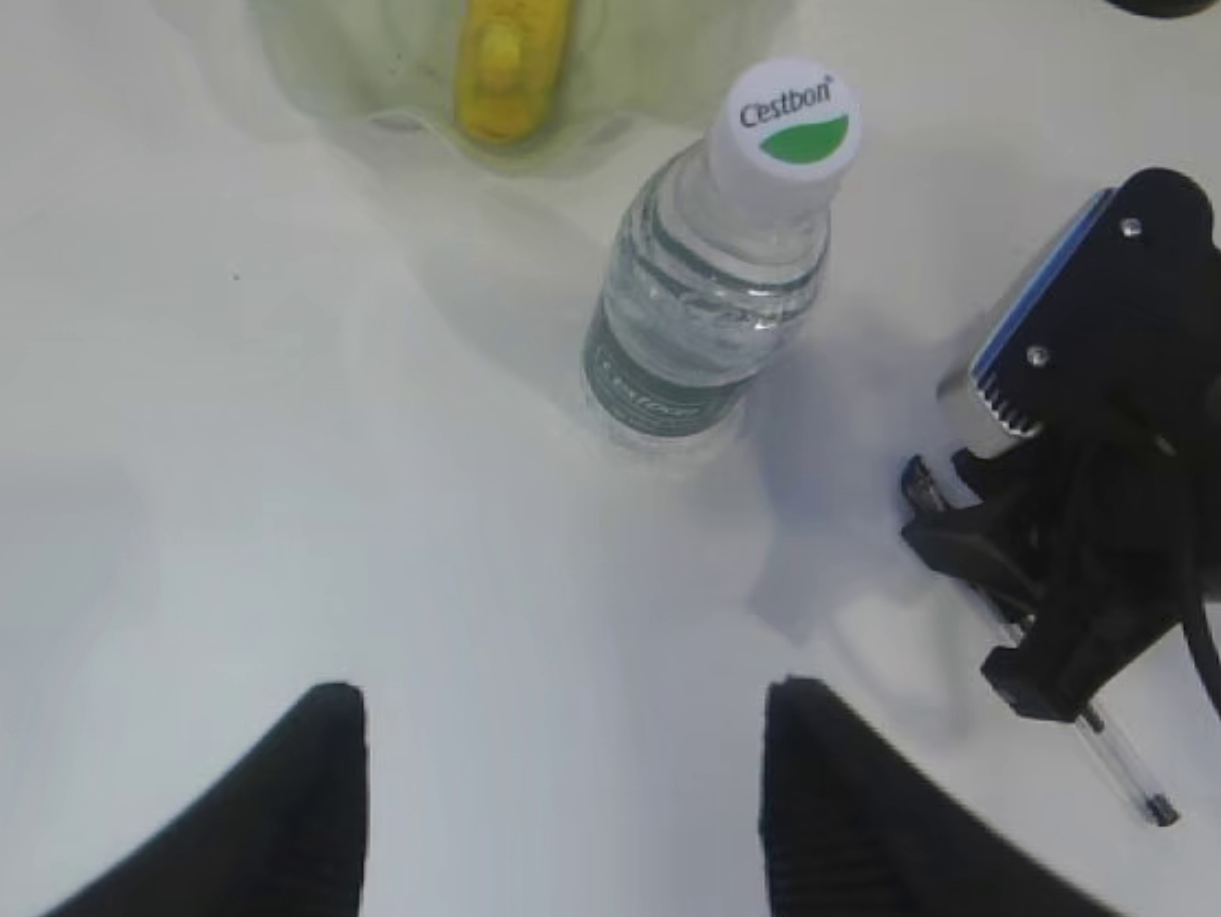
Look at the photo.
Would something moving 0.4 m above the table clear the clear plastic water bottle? Yes.
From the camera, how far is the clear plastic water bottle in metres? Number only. 0.271
